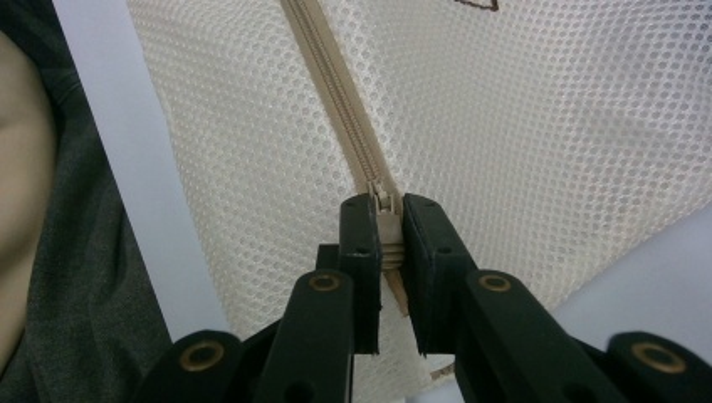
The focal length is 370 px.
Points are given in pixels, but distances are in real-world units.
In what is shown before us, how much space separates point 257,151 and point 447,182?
0.234ft

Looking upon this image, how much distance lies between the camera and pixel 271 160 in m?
0.128

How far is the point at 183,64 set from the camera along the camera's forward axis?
0.456 ft

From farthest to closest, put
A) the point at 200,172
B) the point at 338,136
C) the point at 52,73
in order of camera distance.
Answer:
the point at 52,73 → the point at 200,172 → the point at 338,136

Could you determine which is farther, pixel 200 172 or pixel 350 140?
pixel 200 172

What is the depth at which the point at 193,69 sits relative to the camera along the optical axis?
0.137 m

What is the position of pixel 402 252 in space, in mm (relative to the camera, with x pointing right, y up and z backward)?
(12, -13, -93)

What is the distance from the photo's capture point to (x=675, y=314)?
14.4cm

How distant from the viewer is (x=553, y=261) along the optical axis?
0.469 ft

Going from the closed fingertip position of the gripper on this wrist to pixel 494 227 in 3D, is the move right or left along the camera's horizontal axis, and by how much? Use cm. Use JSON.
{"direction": "right", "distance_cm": 4.6}

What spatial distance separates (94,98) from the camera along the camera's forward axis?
149 mm

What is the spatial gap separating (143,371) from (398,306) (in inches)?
6.50

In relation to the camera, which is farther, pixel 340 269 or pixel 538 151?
pixel 538 151

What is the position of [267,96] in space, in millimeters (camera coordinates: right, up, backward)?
(-31, 37, -127)

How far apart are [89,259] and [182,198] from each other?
0.117 metres

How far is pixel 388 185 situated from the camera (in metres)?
0.102

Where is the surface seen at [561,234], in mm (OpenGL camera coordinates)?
(82, -13, -145)

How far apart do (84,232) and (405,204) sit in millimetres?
221

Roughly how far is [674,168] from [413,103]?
10.6 centimetres

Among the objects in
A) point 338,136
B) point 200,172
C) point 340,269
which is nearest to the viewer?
point 340,269

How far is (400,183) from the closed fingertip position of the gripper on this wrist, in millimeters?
13

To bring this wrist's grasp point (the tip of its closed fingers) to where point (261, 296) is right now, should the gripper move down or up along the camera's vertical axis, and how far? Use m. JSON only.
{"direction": "down", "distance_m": 0.023}

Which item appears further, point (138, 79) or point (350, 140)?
point (138, 79)

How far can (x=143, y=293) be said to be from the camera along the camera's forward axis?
18.8 cm

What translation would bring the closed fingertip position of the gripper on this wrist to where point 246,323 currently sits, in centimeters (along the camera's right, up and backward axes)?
(-4.3, -3.2, -0.2)

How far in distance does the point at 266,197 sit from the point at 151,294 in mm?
109

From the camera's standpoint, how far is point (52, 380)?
0.188 metres
